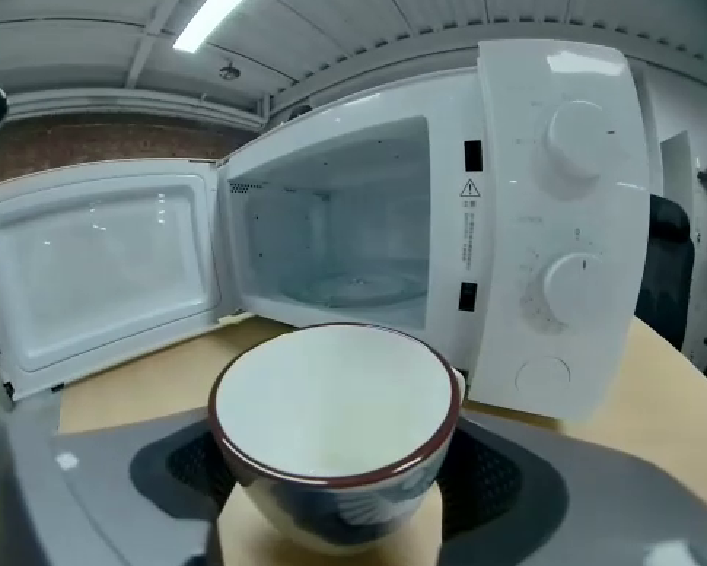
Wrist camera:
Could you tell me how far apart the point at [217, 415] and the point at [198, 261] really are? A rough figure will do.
281 millimeters
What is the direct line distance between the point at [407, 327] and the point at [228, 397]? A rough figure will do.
152 millimeters
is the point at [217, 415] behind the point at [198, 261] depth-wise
no
